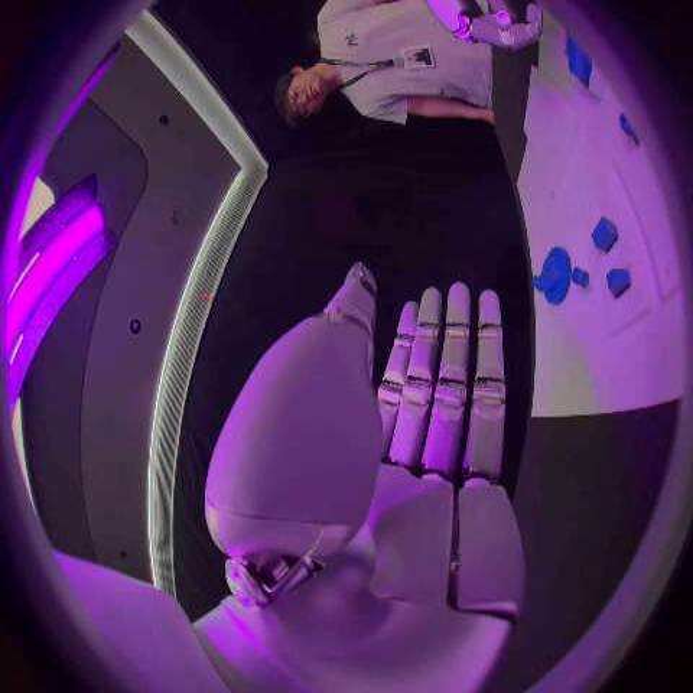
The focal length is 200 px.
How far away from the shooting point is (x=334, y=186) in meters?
0.931

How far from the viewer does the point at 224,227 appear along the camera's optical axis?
1300 millimetres

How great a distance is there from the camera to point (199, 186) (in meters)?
1.089

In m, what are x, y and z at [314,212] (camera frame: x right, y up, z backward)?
(-0.182, 0.577, -0.955)

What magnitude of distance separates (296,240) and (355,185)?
386mm

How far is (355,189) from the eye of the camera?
2.776ft

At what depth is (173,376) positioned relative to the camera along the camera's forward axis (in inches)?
43.65

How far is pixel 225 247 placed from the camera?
1.332 m

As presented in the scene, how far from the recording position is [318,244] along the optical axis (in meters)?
0.878

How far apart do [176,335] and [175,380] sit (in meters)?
0.270

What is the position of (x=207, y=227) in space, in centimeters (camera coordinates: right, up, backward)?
(-112.9, 76.2, -121.8)

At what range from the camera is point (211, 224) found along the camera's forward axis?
1.240 meters

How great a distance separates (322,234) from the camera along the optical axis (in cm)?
88.1

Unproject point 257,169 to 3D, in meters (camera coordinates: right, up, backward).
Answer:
(-0.830, 1.304, -1.410)
